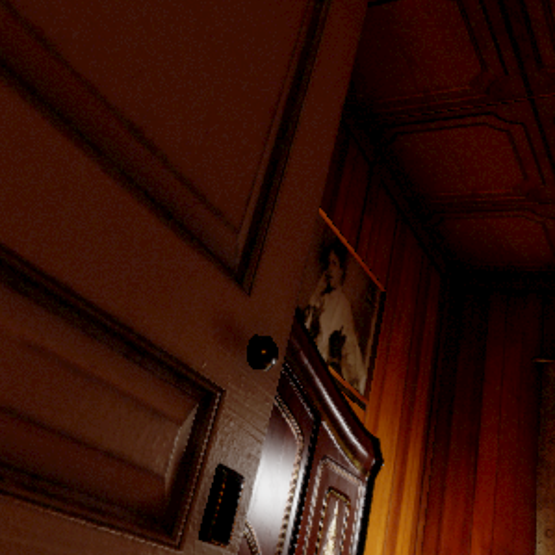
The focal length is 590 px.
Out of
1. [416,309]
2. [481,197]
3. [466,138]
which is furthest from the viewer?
[416,309]

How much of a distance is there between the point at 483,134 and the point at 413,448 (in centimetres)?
178

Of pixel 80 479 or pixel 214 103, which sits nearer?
pixel 80 479

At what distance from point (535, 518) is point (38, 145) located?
143 inches

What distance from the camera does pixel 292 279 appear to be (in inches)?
43.1

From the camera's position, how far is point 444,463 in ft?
12.8

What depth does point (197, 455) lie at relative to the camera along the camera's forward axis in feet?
2.91

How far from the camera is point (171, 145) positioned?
2.62 ft

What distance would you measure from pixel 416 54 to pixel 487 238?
160 cm

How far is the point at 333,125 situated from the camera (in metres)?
1.23

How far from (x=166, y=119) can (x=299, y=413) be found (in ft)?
2.88

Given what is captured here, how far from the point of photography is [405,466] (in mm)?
3585

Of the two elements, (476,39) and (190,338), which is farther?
(476,39)

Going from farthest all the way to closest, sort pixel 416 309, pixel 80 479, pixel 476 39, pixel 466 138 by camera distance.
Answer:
pixel 416 309 → pixel 466 138 → pixel 476 39 → pixel 80 479

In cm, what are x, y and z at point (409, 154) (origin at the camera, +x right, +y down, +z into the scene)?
(68, -67, 326)

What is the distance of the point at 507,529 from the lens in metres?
3.65

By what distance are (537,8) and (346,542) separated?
6.32 ft

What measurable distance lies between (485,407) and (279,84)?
331 centimetres

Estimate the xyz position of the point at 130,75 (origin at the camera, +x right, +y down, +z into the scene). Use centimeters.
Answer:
(-19, -26, 72)

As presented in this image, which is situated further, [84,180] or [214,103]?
[214,103]

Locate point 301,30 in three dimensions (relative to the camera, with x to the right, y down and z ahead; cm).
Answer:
(5, -48, 112)

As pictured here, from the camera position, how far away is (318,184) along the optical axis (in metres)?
1.18

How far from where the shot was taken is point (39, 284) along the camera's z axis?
0.63 metres
